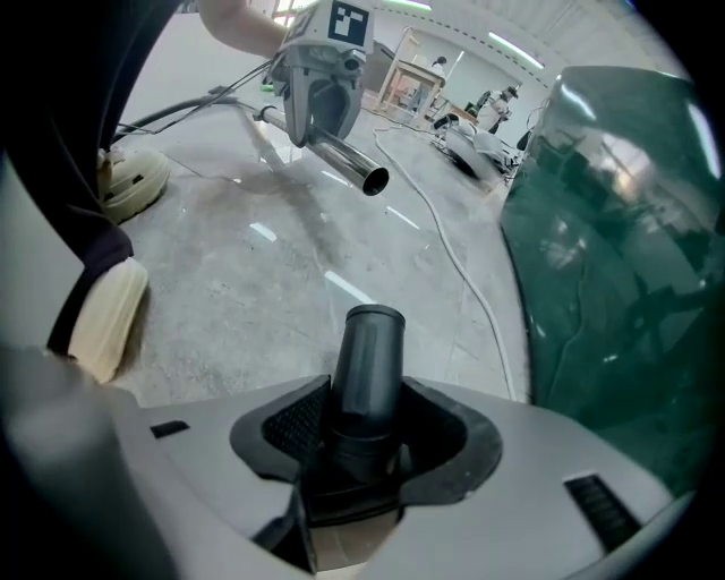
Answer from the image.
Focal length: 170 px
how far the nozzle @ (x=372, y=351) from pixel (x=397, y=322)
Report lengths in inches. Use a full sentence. The distance from the nozzle @ (x=372, y=351) to pixel (x=397, y=322) is 0.9 in.
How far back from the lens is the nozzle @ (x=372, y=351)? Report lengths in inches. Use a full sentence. Looking through the camera, the nozzle @ (x=372, y=351) is about 3.5 in away.
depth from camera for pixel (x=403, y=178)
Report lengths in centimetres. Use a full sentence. Pixel (x=403, y=178) appears at a camera distance of 33.7 cm.
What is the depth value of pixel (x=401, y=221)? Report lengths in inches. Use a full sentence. The depth of pixel (x=401, y=221) is 9.8 in.
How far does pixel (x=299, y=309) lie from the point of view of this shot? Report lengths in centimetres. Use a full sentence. Looking through the camera, pixel (x=299, y=309) is about 14.0 cm away.
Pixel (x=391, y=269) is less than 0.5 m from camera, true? yes
